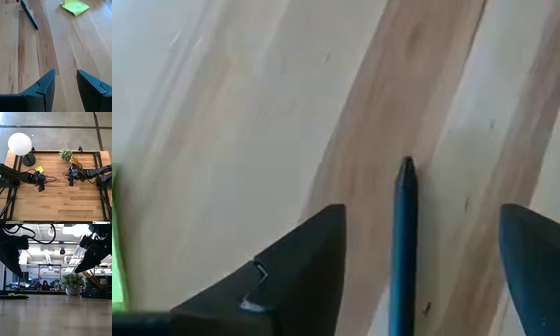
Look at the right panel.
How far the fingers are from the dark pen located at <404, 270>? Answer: Roughly 2.9 inches.
